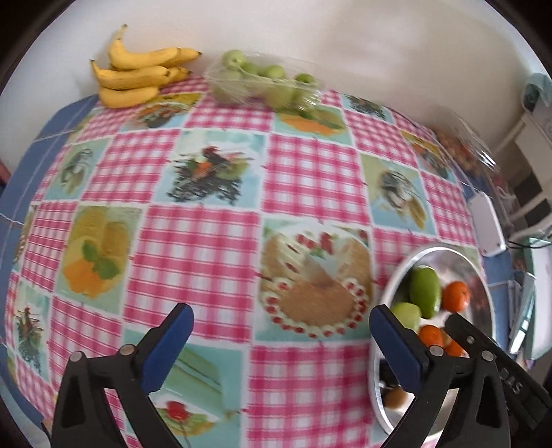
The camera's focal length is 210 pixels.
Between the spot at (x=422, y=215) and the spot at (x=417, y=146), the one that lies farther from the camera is the spot at (x=417, y=146).
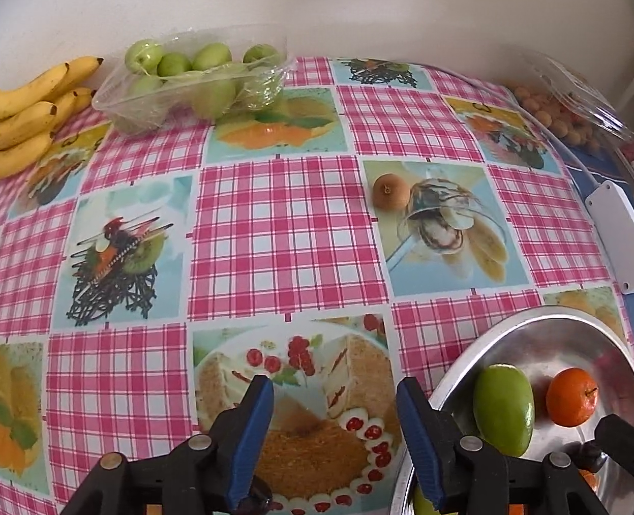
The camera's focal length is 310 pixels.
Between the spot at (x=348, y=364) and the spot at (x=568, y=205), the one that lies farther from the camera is the spot at (x=568, y=205).
